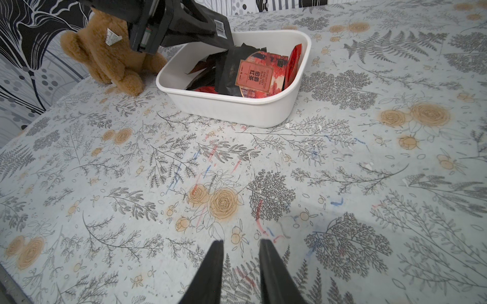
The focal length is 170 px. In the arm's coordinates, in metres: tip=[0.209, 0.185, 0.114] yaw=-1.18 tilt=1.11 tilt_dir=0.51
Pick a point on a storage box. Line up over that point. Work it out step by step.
Storage box: pixel (259, 112)
Going straight down, the gripper lands at: (264, 266)
Offset right in the picture ≈ 0.011 m, ignoring height (the point only appears left of the landing spot because of the viewpoint)
Offset up in the picture ≈ 0.163 m
Picture right, in the arm's axes = (cos(yaw), sin(yaw)) = (cos(-1.18), sin(-1.18)) = (0.381, -0.925)
Picture up, in the arm's axes = (-sin(yaw), cos(yaw)) = (0.925, 0.381)
Move = offset right * picture right + offset up * picture up = 0.011 * (0.381, -0.925) + 0.163 * (0.925, 0.381) = (0.155, 0.052) m
Target = tip + move = (0.209, 0.185) + (0.155, 0.052) = (0.364, 0.237) m
Length of the move = sqrt(0.155^2 + 0.052^2) = 0.163 m
Lined up before the move (within 0.02 m)? 0.163 >= 0.02, so no
